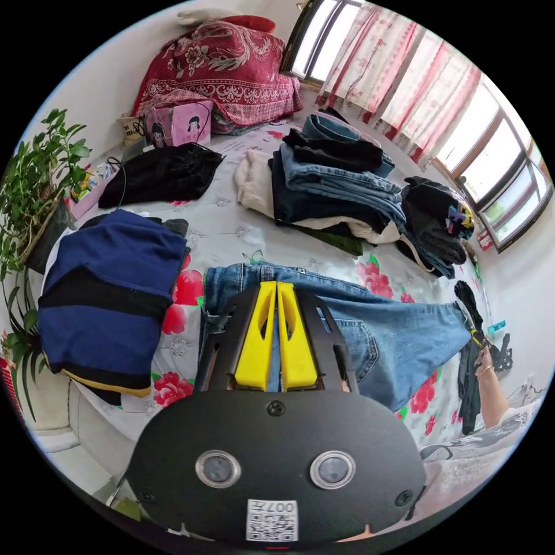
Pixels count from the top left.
**How far away from the viewer does the white floral-printed bed sheet at column 231, row 231 sit (cm)?**
About 40.2 cm.

**How much is the distance from the white floral-printed bed sheet at column 231, row 231 to pixel column 159, row 310 (cm)?**
Straight line: 26.1 cm.

**Camera distance of pixel column 351, row 273 (cm)?**
I'd estimate 45.2 cm.

**Give the depth of pixel column 303, row 231 relative to the camera. Report lengths in cm.**
46.0 cm, roughly.

**If you stretched a string from pixel column 351, row 273 straight to pixel column 303, row 231, how long would it be (cm)?**
Estimated: 18.6 cm.

**Range to pixel column 308, row 398 (cm)?**
I'd say 4.9 cm.

